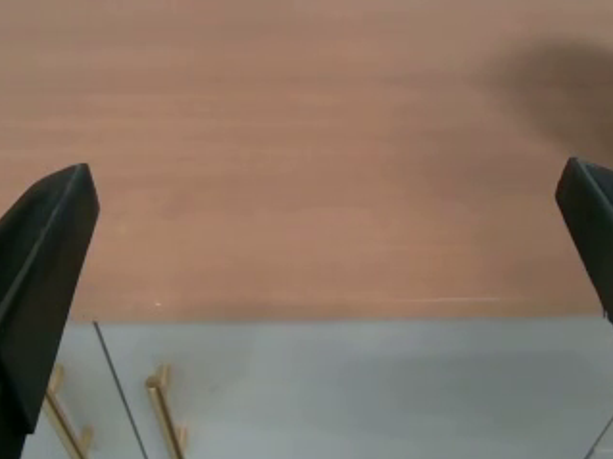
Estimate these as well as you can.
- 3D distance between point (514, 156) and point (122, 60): 14 inches.
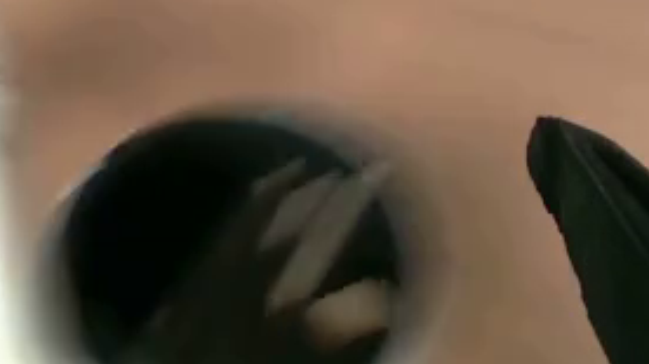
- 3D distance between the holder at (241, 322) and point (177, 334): 1 inch.
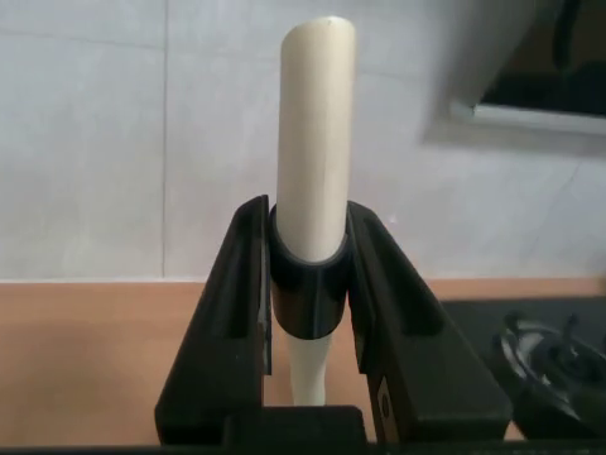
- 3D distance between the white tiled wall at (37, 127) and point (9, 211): 6 inches.
